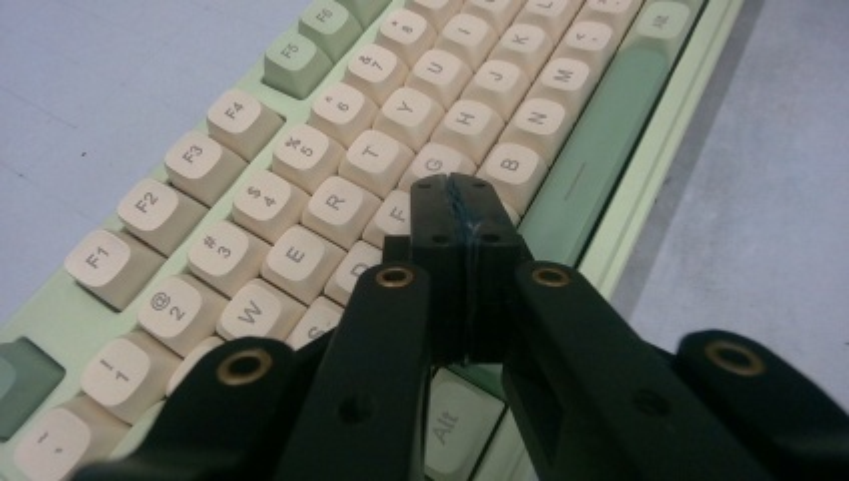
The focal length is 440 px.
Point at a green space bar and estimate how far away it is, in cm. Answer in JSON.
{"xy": [557, 223], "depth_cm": 11.4}
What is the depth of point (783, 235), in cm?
13.3
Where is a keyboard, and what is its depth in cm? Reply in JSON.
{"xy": [531, 95], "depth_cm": 13.6}
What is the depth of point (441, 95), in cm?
13.9
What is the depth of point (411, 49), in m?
0.145
